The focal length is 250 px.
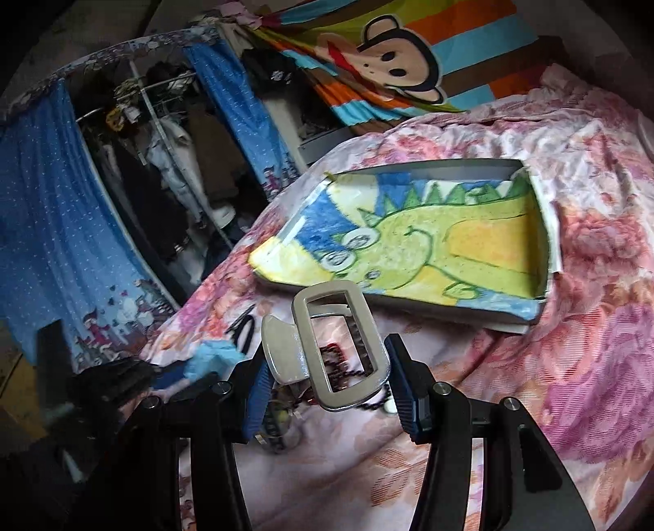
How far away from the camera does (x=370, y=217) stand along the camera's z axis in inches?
14.27

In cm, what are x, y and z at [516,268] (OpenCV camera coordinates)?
(18.2, -0.6, 19.3)

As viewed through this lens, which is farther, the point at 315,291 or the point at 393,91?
the point at 393,91

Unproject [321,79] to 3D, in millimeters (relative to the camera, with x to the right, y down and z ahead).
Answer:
(-39, -1073, 1062)

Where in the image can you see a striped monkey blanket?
(388, 61)

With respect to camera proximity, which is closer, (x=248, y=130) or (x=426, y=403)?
(x=426, y=403)

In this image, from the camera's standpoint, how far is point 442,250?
261 mm

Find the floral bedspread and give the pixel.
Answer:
(593, 347)

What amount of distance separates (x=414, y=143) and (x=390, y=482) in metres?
0.653

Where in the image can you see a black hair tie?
(245, 335)

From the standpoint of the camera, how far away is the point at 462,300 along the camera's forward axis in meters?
0.178

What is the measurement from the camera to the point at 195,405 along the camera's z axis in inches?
2.59

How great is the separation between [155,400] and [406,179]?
407 millimetres

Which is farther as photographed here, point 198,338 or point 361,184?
point 361,184

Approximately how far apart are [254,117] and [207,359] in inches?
49.36

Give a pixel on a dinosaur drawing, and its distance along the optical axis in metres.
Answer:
(429,253), 0.266 metres

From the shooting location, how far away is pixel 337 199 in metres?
0.436

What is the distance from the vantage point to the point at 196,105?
0.885 metres

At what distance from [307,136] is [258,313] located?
1.419 m

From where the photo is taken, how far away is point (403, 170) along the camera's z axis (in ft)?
1.216

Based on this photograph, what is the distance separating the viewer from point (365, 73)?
1.110 metres
